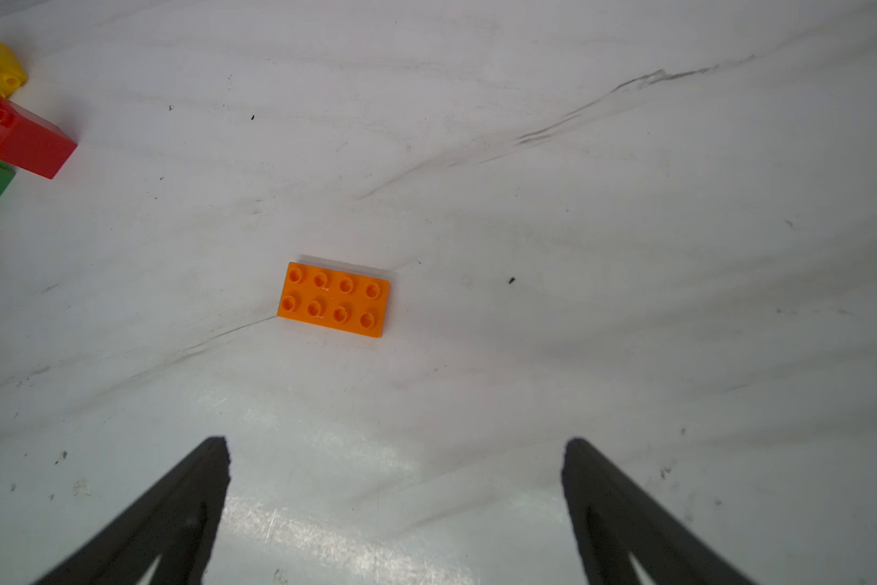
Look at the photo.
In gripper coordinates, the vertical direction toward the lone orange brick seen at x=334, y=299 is down.
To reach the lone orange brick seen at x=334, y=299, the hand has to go left.
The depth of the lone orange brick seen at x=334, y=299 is 8.4 inches.
